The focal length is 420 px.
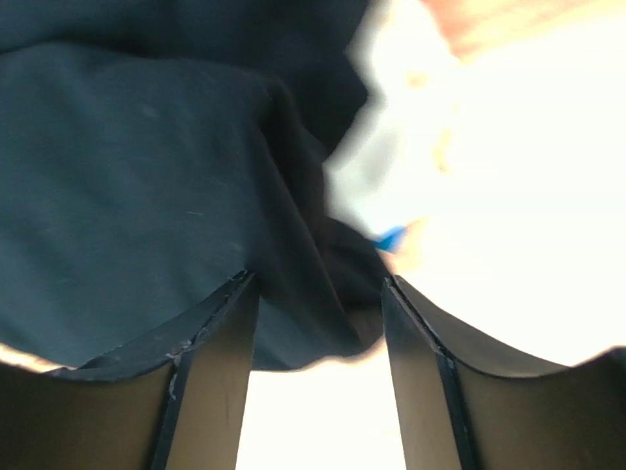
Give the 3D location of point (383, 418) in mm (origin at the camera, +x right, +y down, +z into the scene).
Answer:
(52, 135, 308)

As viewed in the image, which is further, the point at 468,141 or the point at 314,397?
the point at 314,397

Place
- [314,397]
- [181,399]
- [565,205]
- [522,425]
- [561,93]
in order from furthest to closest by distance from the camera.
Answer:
1. [314,397]
2. [565,205]
3. [561,93]
4. [181,399]
5. [522,425]

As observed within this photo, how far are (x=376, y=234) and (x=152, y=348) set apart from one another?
0.581 feet

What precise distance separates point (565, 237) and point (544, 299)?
1.59 inches

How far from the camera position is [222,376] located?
0.332 feet

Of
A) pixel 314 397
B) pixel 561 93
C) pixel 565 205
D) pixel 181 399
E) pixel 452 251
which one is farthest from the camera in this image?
pixel 314 397

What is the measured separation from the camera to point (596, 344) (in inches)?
9.60

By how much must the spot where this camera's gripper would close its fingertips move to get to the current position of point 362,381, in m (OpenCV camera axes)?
(0.033, 0.087, 0.148)

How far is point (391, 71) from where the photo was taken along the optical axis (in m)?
0.21

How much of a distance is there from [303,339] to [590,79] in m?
0.17

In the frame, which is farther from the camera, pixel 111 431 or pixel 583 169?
pixel 583 169

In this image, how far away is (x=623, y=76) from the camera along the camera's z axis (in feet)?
0.61

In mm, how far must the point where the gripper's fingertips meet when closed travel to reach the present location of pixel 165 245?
59

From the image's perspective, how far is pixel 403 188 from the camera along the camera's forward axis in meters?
0.23

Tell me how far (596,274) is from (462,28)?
5.89 inches

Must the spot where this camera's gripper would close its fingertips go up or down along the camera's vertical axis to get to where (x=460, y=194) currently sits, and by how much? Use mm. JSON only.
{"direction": "up", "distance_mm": 38}

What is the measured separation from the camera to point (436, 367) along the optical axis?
8.0cm

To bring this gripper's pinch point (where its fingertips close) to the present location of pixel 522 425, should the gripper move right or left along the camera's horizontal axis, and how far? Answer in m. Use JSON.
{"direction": "right", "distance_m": 0.024}

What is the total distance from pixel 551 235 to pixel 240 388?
186mm

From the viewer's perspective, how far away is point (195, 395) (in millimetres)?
82

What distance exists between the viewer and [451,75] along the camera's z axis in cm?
20.2

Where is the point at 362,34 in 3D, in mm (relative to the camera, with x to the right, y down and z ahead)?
(24, -99, 206)

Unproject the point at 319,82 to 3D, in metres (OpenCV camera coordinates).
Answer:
(0.004, -0.077, 0.212)

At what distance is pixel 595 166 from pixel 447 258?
87mm

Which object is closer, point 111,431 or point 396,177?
point 111,431

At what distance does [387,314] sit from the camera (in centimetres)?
13.9
